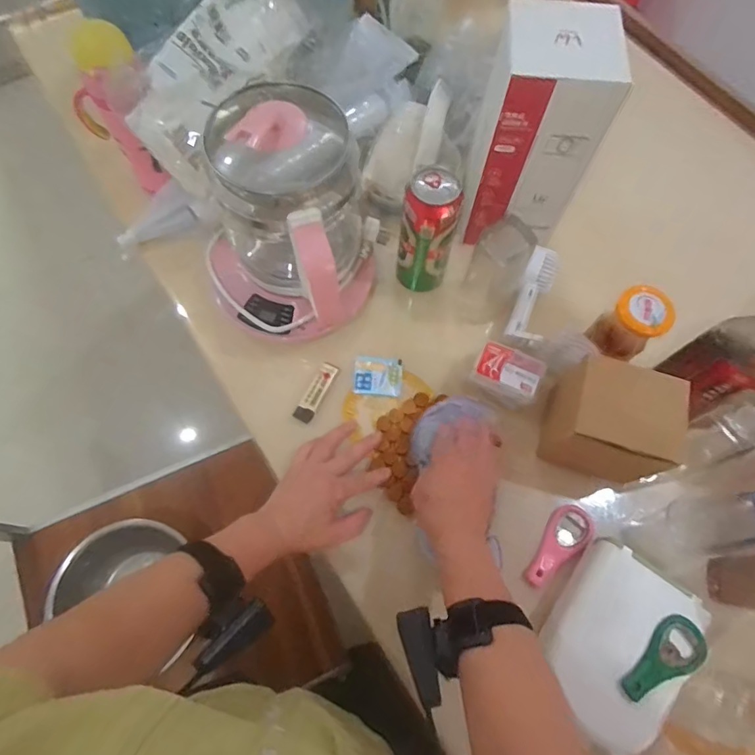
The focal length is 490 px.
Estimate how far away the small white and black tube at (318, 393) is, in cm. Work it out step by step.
Edge pixels: (333, 365), (299, 421)
Physical size across the view ≈ 7.9 cm
Size in the image = √((333 - 299)² + (421 - 365)²) = 66 px
Depth = focal length × physical size / size in the image = 490 × 7.9 / 66 = 58.7 cm
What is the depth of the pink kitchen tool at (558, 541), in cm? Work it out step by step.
Edge pixels: (583, 509), (531, 587)
Physical size across the view ≈ 10.3 cm
Size in the image = √((583 - 531)² + (587 - 509)²) = 94 px
Depth = focal length × physical size / size in the image = 490 × 10.3 / 94 = 53.7 cm
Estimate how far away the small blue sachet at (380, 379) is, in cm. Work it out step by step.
Edge pixels: (352, 376), (403, 376)
Physical size across the view ≈ 6.2 cm
Size in the image = 403 - 352 = 51 px
Depth = focal length × physical size / size in the image = 490 × 6.2 / 51 = 59.6 cm
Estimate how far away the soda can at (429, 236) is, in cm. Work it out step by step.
Edge pixels: (439, 165), (416, 292)
Physical size across the view ≈ 15.4 cm
Size in the image = √((439 - 416)² + (292 - 165)²) = 129 px
Depth = focal length × physical size / size in the image = 490 × 15.4 / 129 = 58.5 cm
